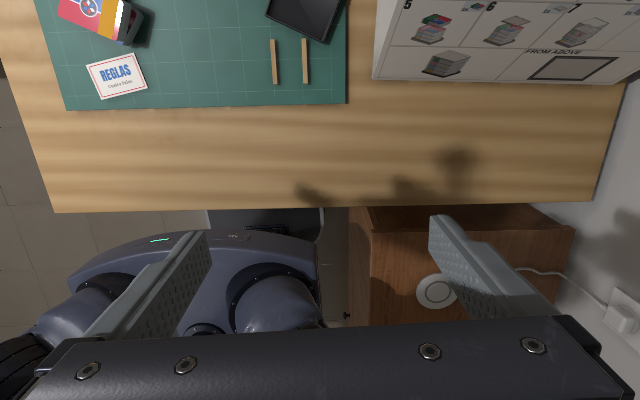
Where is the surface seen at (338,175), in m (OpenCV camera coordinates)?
(0.036, -0.048, 0.627)

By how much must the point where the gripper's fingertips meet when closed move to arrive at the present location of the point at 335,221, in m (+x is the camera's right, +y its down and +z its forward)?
(0.077, 0.084, 1.402)

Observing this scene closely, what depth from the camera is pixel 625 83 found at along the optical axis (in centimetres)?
56.5

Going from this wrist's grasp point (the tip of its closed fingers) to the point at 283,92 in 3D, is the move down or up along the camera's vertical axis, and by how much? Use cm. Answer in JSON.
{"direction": "up", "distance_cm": 20.9}

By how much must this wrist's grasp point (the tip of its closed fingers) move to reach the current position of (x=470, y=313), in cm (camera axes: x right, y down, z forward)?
(5.6, 2.1, -4.5)

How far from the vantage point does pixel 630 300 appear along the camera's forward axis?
0.579 m

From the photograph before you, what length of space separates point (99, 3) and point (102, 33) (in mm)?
40

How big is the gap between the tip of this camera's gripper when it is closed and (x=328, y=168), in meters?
0.467

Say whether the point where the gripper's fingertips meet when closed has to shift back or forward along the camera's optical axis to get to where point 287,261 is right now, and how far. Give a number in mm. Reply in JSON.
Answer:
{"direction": "forward", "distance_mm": 409}

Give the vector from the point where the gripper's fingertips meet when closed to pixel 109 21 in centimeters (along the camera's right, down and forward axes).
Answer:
(-31.6, -28.9, 32.1)

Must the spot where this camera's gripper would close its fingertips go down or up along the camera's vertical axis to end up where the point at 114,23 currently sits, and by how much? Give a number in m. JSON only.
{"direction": "up", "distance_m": 0.287}

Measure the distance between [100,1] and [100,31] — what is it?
0.041 m

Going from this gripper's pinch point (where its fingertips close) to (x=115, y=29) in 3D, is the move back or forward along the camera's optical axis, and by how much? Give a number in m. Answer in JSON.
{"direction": "forward", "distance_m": 0.325}

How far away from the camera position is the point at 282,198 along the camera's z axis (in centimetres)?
64.4

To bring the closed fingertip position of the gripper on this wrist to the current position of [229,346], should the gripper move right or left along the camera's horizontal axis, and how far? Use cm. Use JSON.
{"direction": "left", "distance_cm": 1.9}

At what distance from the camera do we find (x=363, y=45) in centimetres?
54.4

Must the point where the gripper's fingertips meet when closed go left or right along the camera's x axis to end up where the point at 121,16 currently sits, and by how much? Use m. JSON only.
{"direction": "left", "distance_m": 0.297}

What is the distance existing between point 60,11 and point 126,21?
8.9 centimetres

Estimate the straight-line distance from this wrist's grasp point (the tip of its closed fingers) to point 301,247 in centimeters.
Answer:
45.4

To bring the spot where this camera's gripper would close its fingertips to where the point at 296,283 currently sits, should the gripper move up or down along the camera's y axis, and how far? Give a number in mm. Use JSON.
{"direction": "down", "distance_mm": 121}
